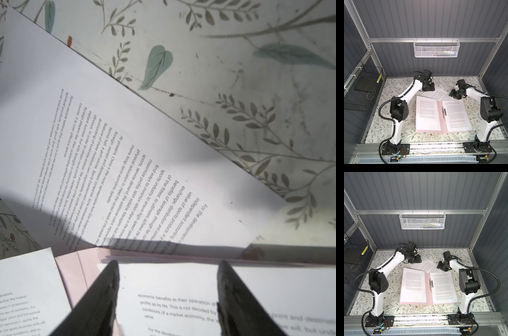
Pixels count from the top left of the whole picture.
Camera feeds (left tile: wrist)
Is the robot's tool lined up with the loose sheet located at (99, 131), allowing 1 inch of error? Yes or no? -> no
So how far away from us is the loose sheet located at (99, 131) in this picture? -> approx. 6.4 inches
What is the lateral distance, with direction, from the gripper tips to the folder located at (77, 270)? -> left by 3.6 inches
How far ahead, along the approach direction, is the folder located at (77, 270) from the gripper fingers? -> approx. 2.5 inches
